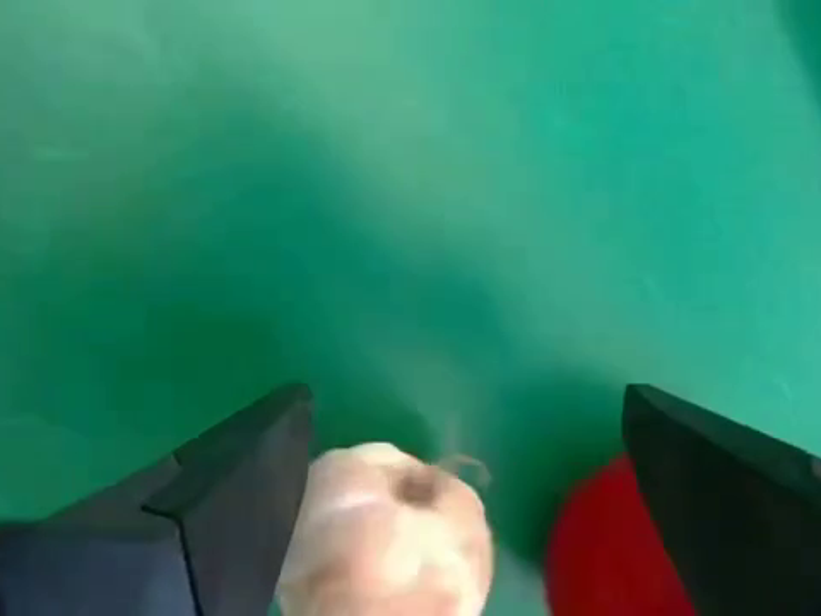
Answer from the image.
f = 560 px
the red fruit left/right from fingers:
right: 0.032 m
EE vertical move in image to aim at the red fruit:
down
